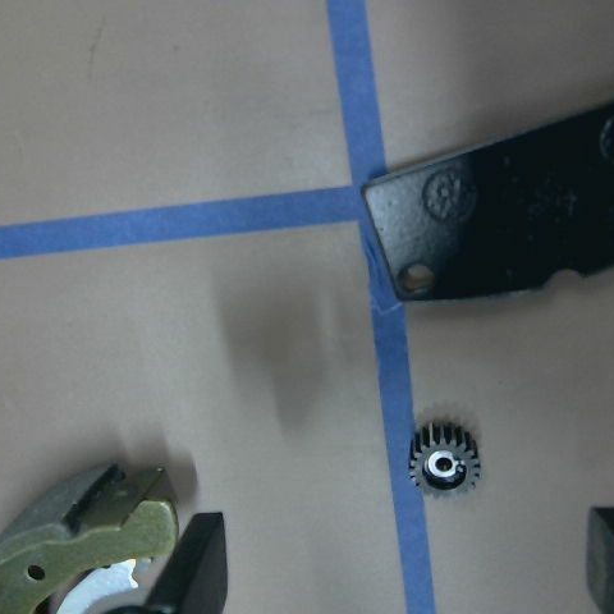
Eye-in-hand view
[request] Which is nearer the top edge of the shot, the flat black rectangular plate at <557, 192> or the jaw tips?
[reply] the flat black rectangular plate at <557, 192>
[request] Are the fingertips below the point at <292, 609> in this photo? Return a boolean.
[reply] false
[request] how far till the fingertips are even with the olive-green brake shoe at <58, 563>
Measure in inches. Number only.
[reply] 0.6
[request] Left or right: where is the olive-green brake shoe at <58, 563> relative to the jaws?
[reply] left
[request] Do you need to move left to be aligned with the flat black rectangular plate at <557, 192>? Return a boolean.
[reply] false
